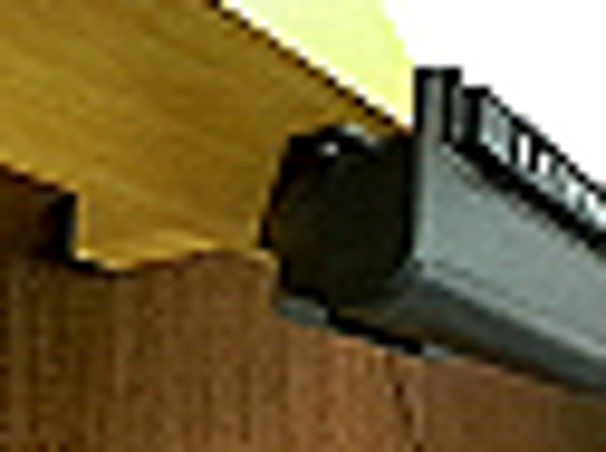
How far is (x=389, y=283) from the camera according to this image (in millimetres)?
267

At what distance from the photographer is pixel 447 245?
0.28m

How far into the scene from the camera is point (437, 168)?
277mm

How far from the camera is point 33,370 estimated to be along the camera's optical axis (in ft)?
3.54

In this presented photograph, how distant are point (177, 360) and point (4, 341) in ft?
0.95

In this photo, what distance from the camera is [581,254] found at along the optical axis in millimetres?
361

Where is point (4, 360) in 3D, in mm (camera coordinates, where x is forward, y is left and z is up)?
(1049, 365, -165)

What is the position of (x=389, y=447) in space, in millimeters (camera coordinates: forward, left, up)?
(1651, -166, -427)

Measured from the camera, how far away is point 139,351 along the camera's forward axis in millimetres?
1219

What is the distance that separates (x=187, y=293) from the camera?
1.31 meters

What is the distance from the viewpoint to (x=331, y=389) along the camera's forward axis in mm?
1547

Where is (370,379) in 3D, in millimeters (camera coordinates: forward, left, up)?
(1640, -127, -294)

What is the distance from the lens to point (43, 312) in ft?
3.62
